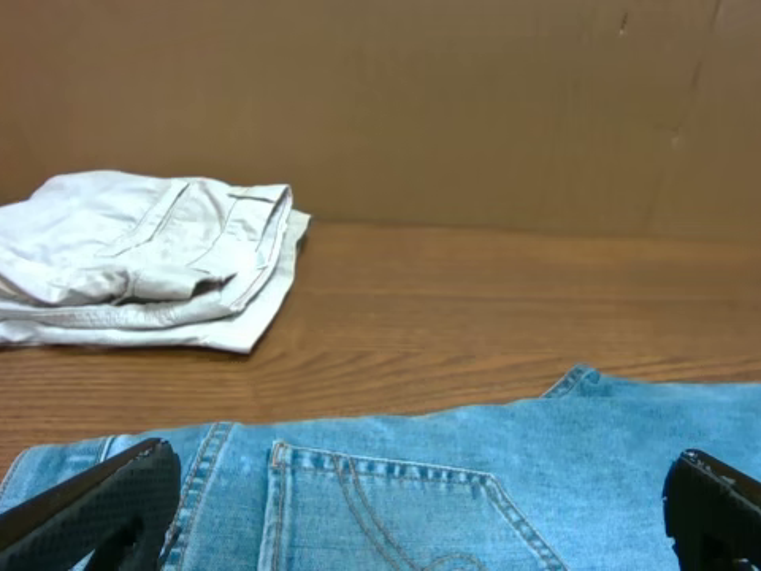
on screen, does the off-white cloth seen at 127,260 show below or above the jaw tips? above
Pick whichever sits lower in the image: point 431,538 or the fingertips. point 431,538
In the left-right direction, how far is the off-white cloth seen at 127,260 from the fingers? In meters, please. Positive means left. +0.240
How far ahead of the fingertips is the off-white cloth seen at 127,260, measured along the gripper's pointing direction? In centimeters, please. 30.7
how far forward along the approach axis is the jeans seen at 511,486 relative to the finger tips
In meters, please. 0.148
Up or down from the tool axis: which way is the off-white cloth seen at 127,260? down
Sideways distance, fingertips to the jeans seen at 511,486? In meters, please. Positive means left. -0.050
